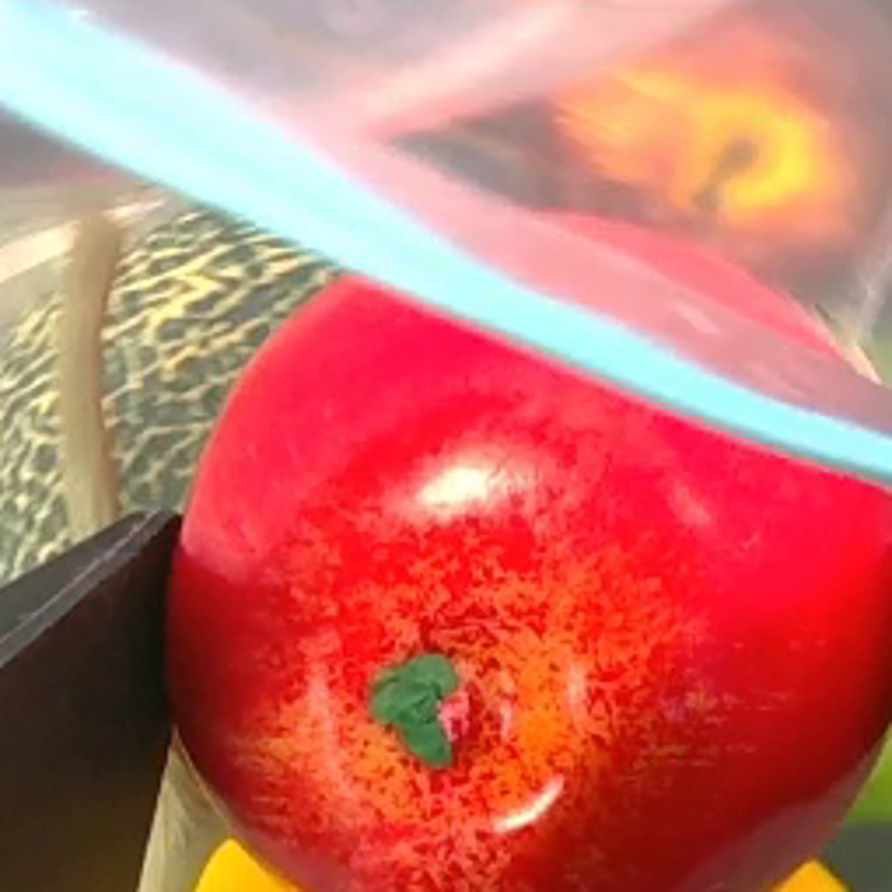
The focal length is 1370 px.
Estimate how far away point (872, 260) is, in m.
0.316
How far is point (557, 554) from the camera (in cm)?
11.9
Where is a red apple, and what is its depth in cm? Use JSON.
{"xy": [536, 662], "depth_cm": 11.7}
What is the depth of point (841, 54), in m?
0.337
